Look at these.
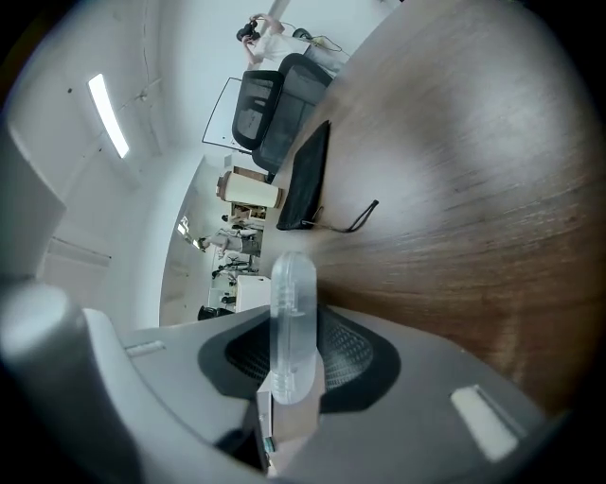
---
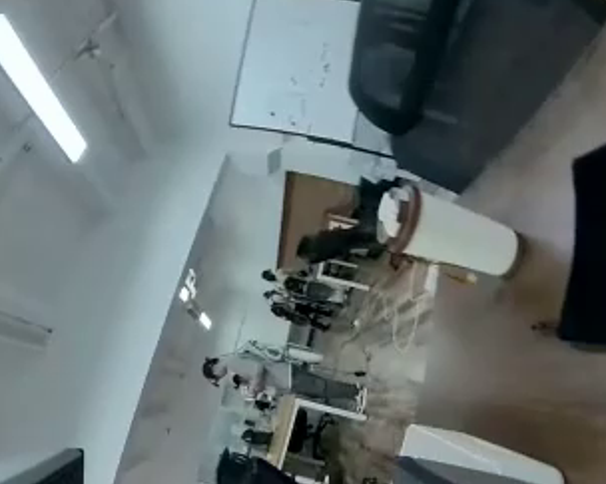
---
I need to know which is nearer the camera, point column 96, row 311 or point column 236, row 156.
point column 96, row 311
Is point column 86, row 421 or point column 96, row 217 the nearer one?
point column 86, row 421
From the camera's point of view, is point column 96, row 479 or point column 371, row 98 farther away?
point column 96, row 479
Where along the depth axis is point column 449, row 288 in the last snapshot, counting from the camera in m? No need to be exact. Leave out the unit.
0.54
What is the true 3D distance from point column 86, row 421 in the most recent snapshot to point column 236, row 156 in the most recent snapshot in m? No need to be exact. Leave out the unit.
3.32
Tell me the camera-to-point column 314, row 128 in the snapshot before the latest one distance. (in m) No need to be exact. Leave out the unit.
0.26
